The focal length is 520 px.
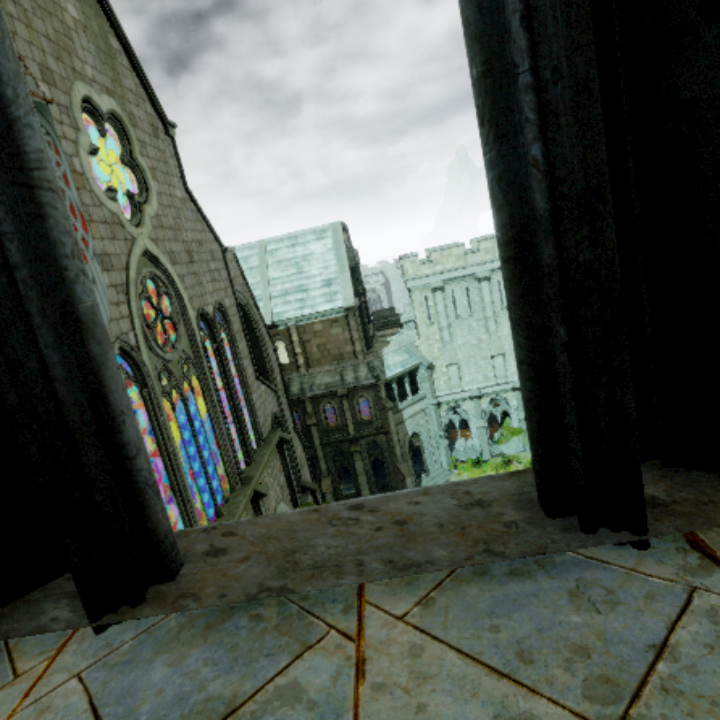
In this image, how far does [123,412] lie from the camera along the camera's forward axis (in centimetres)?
206

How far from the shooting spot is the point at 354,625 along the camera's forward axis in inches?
70.4

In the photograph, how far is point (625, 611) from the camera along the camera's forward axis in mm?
1620

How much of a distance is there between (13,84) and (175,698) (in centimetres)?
217

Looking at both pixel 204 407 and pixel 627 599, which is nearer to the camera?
pixel 627 599

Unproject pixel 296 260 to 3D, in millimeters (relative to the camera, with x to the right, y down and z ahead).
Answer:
(-4796, -7336, 38251)

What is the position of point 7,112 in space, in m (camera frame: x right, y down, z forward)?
(-1.24, -0.87, 1.77)

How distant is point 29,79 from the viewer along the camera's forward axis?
11.8 metres

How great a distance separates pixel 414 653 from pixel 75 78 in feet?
55.8

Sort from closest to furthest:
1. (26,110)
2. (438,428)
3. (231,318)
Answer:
(26,110), (231,318), (438,428)

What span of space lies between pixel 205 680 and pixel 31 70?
14858 millimetres

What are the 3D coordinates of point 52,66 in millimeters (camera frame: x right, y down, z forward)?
(-7851, -7454, 12876)

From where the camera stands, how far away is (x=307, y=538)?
2.30m

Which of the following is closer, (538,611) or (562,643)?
(562,643)

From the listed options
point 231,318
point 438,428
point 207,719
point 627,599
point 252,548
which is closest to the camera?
point 207,719

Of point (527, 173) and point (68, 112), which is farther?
point (68, 112)

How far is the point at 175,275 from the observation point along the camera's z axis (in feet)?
58.2

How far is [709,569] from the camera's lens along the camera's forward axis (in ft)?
5.65

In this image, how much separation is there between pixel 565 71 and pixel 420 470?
40.5 metres

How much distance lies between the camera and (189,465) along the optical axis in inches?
646

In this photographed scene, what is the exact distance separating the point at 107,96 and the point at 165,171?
147 inches

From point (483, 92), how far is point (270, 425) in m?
25.4

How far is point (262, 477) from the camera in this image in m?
22.3
